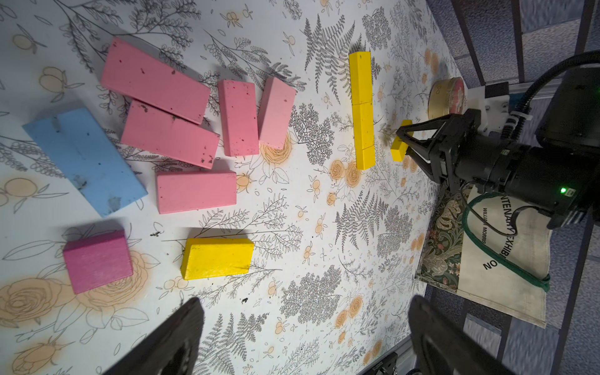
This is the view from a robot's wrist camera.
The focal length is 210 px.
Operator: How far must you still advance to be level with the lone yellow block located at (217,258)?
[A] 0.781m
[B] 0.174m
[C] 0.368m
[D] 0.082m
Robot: D
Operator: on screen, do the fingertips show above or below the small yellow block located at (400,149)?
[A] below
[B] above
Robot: A
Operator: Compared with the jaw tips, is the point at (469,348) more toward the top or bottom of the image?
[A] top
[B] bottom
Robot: B
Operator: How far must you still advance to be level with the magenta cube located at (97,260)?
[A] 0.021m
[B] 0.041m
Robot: B
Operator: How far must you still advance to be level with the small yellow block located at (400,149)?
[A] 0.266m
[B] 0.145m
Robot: A
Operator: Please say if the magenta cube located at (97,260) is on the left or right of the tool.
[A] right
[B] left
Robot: B
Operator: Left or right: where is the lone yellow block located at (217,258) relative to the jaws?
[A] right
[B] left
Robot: B
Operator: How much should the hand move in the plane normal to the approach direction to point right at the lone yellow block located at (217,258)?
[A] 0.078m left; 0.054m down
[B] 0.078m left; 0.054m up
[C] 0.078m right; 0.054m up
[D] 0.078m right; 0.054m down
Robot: A
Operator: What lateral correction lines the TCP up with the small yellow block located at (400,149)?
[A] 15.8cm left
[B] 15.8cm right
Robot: B
